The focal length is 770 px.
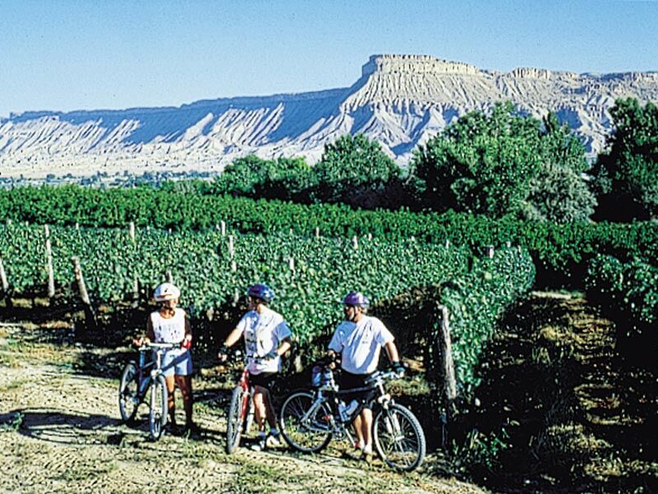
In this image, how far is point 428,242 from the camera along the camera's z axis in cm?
2664

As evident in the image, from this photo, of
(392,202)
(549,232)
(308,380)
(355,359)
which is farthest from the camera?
(392,202)

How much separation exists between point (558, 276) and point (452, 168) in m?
15.7

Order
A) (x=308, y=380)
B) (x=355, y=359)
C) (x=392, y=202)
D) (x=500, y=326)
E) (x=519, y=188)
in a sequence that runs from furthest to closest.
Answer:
(x=392, y=202) → (x=519, y=188) → (x=500, y=326) → (x=308, y=380) → (x=355, y=359)

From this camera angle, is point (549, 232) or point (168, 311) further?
point (549, 232)

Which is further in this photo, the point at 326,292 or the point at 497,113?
the point at 497,113

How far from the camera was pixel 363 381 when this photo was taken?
6984 millimetres

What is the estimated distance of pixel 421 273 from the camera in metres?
16.8

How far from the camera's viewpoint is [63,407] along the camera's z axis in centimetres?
878

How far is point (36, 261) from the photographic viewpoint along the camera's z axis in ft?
55.7

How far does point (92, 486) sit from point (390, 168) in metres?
48.2

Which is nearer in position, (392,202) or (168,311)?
(168,311)

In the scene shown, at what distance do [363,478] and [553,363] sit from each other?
5.62 m

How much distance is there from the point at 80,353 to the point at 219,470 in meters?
6.02

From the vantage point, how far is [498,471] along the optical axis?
7.55 metres

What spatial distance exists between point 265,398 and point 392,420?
4.06 feet

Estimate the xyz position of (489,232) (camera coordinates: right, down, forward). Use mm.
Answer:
(5312, -466, 25325)

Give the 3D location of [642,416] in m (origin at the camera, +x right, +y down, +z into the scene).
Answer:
(3.75, 2.02, 9.18)

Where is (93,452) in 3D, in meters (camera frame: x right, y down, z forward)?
(-2.21, 1.93, 7.20)

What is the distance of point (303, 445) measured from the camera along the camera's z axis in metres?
7.59

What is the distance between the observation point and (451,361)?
8.23 m

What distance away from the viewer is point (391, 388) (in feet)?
33.4

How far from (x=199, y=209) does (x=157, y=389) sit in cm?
2826
